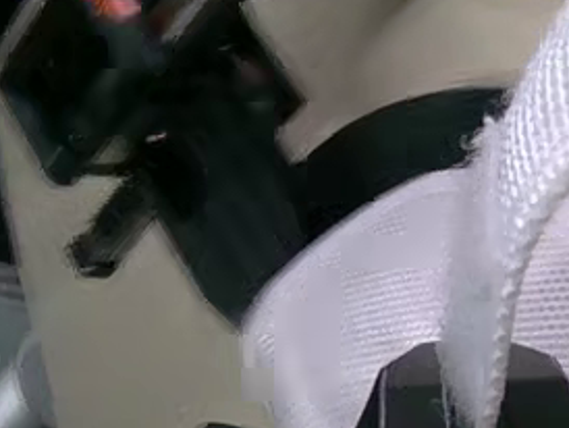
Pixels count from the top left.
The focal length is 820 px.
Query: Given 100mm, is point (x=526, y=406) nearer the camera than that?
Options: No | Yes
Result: Yes
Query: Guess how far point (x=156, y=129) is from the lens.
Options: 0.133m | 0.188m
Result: 0.188m
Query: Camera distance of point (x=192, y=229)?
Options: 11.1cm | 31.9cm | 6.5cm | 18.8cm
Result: 18.8cm
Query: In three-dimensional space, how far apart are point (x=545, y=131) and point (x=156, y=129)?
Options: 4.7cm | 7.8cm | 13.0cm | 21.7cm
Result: 13.0cm
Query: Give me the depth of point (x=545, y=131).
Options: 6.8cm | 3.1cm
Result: 6.8cm
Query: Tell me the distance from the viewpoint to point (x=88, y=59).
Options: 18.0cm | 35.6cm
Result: 18.0cm
